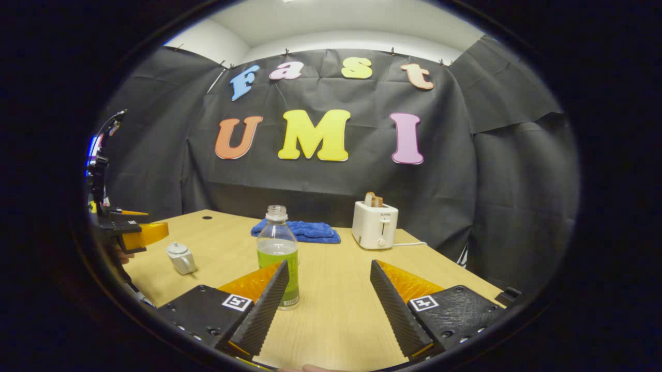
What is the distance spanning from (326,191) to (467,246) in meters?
0.835

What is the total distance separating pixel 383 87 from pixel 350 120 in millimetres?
352

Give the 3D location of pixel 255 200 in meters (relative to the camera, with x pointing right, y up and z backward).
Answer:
(-0.399, -0.063, -0.783)

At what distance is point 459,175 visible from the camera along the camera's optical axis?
0.653 metres

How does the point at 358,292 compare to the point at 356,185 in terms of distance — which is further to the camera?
the point at 356,185

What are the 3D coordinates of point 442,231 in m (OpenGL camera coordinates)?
(0.550, -0.234, -0.668)

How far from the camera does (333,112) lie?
2.533 feet

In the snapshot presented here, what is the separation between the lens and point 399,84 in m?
0.749

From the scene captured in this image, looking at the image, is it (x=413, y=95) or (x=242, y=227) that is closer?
(x=242, y=227)

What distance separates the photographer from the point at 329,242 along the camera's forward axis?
571mm

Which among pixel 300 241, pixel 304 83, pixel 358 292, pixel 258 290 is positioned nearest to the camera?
pixel 258 290

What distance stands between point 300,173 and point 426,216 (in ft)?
2.154

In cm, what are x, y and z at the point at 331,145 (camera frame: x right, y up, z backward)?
(-0.7, 23.8, -76.1)

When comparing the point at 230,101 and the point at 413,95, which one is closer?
the point at 413,95

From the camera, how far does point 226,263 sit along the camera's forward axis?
321 millimetres

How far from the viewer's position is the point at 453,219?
2.153 ft

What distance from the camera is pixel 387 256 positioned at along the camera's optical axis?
1.526 feet

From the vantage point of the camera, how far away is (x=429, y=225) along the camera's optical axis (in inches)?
27.29

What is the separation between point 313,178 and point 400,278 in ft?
2.258

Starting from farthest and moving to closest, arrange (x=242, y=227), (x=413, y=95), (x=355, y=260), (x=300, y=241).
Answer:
(x=413, y=95) → (x=242, y=227) → (x=300, y=241) → (x=355, y=260)

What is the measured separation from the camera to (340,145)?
2.481 ft

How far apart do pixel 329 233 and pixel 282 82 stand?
1052 mm

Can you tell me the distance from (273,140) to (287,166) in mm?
187
